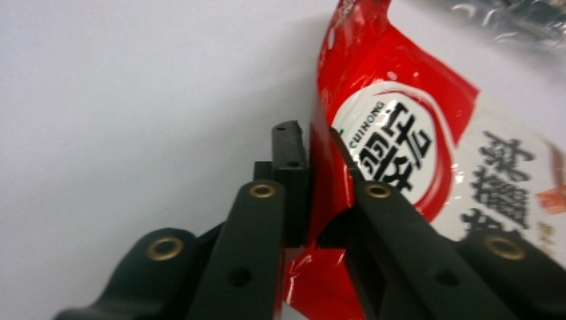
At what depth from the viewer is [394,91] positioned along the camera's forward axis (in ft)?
0.463

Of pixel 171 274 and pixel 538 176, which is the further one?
pixel 538 176

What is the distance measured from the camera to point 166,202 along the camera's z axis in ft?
0.344

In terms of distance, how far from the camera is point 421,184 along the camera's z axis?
127 millimetres

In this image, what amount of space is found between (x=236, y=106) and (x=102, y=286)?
0.273ft

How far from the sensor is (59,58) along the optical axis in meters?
0.121

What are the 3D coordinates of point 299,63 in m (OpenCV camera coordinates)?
(0.009, -0.050, 0.150)

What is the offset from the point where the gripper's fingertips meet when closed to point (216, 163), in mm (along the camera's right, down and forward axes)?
(-31, 6, 8)

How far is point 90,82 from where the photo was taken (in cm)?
11.9

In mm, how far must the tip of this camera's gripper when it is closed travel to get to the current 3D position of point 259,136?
24

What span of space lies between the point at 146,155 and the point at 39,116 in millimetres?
42

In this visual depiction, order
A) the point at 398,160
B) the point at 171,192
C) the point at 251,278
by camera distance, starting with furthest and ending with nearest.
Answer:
1. the point at 398,160
2. the point at 171,192
3. the point at 251,278

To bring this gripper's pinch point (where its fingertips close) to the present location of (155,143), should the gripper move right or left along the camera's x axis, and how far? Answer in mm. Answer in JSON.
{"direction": "left", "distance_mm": 55}

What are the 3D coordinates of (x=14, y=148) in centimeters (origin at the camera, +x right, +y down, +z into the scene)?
(-9.5, -0.4, 10.2)

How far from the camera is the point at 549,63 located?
0.204m

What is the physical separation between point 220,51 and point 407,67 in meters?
0.095

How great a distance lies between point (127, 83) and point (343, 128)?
9.5cm

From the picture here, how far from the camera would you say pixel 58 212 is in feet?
0.314

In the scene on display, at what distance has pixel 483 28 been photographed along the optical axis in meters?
0.198

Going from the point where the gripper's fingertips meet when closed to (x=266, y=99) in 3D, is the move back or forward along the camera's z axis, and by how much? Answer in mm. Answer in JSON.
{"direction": "forward", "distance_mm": 27}

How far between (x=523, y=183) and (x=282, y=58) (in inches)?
5.27

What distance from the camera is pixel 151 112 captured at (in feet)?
0.392

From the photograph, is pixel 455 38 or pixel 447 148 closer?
pixel 447 148

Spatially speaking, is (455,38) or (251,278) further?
(455,38)

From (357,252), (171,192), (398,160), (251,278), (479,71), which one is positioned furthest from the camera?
(479,71)

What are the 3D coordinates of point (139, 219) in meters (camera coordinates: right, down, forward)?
(-0.050, 0.021, 0.100)

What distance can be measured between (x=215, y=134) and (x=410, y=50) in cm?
11.5
